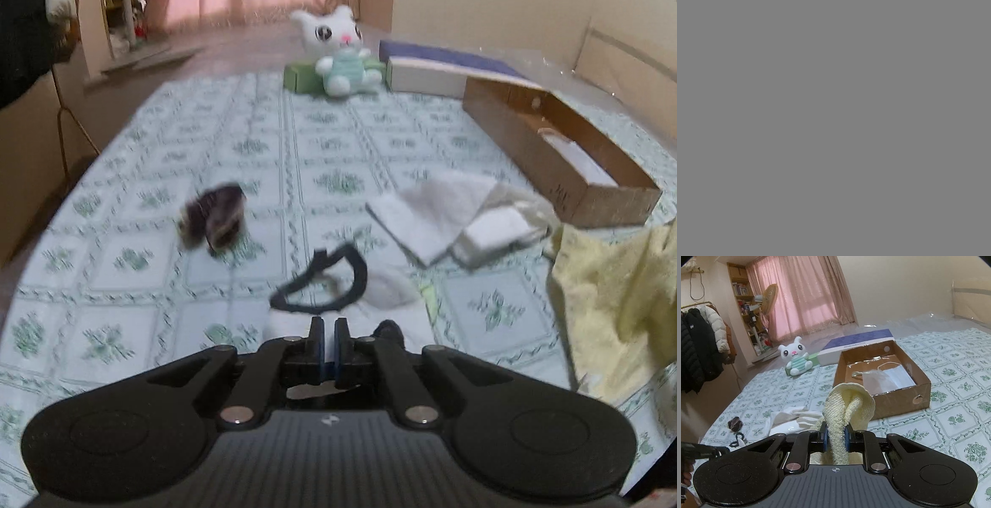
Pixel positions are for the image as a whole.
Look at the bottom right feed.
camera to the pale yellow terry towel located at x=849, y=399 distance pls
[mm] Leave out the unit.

147

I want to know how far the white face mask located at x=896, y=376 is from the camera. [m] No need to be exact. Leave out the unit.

0.40

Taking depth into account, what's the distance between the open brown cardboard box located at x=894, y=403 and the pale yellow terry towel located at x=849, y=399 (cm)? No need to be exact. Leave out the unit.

17

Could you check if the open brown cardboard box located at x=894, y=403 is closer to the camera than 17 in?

Yep.

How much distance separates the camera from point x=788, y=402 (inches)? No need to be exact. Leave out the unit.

19

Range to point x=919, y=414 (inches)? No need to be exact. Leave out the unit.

10

